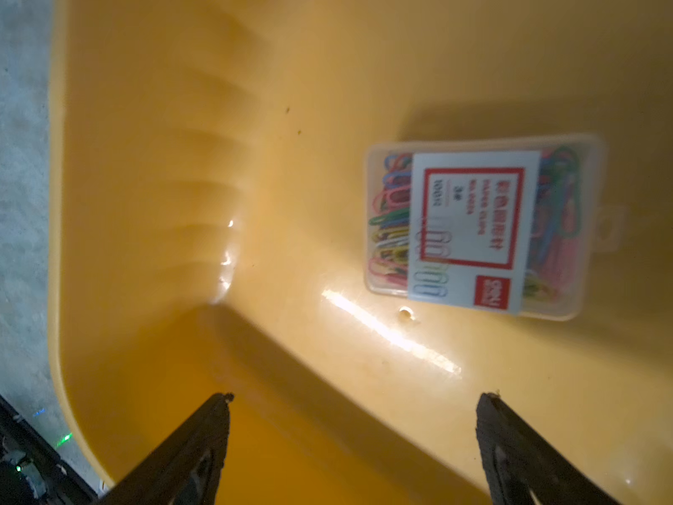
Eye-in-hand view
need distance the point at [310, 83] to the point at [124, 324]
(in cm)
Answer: 14.3 cm
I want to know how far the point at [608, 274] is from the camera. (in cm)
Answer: 10.0 cm
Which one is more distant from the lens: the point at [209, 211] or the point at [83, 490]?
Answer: the point at [83, 490]
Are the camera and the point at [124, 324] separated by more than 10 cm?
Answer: yes
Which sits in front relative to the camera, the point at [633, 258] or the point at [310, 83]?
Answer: the point at [633, 258]
